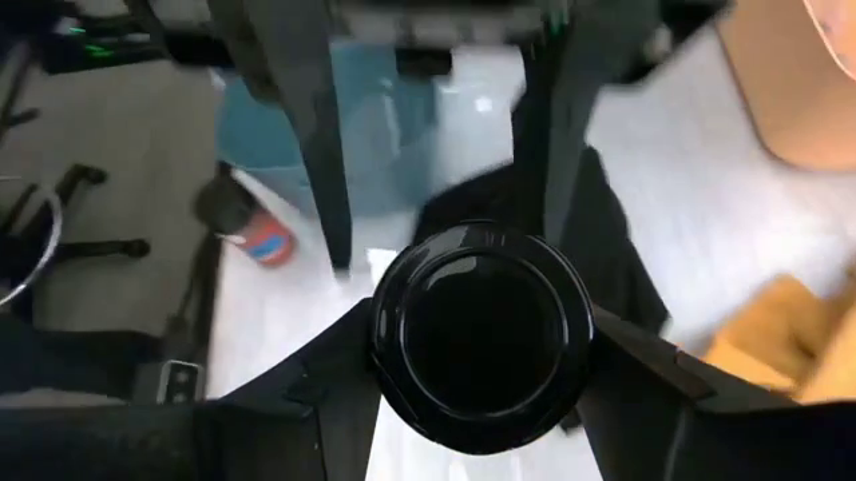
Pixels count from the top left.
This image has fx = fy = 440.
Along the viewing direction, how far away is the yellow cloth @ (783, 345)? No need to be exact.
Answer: 35 centimeters
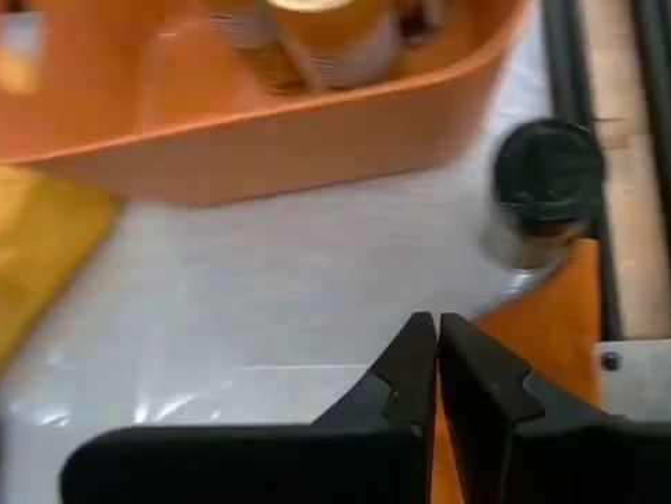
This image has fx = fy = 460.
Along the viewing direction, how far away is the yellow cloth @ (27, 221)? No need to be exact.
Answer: 28 centimeters
